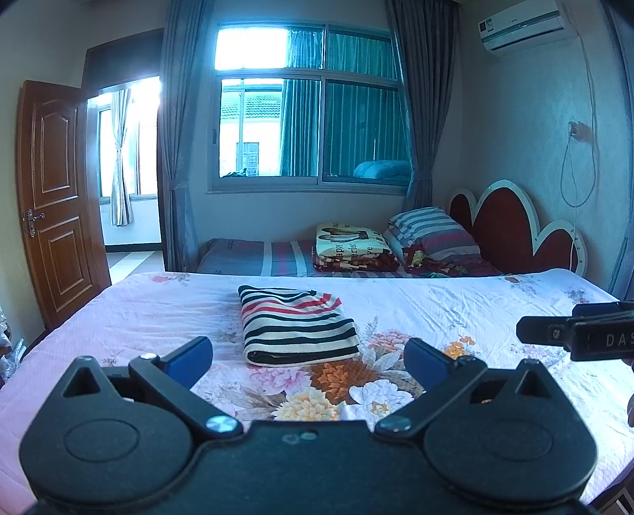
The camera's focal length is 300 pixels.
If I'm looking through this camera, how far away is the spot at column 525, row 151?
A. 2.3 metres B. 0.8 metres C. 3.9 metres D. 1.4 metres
D. 1.4 metres
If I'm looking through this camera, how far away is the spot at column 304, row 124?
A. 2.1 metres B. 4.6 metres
A. 2.1 metres
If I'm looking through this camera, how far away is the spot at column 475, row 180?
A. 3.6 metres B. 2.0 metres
B. 2.0 metres
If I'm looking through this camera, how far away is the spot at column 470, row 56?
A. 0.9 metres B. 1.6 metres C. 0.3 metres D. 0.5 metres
B. 1.6 metres
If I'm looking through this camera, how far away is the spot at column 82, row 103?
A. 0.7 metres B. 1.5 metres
B. 1.5 metres
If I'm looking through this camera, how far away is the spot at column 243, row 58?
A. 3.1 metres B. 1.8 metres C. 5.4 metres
B. 1.8 metres
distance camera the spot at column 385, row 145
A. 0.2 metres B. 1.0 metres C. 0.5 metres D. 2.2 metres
D. 2.2 metres
